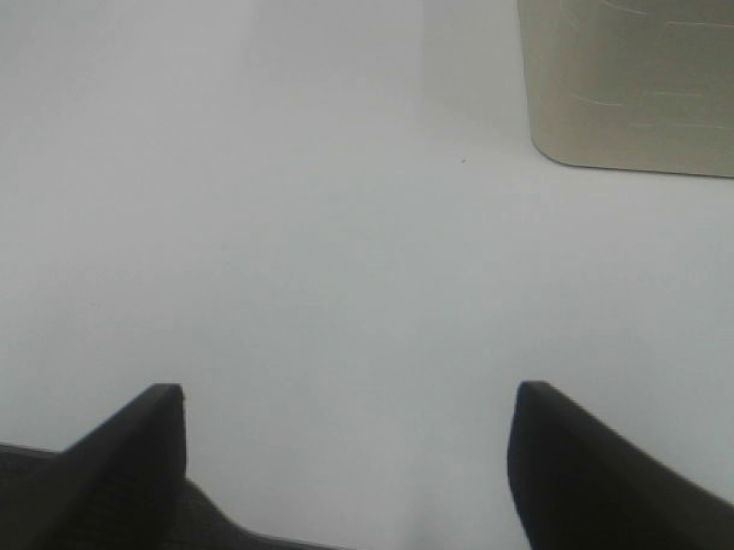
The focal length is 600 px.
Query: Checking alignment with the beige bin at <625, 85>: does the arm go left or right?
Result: right
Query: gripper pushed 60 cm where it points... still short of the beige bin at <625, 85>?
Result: no
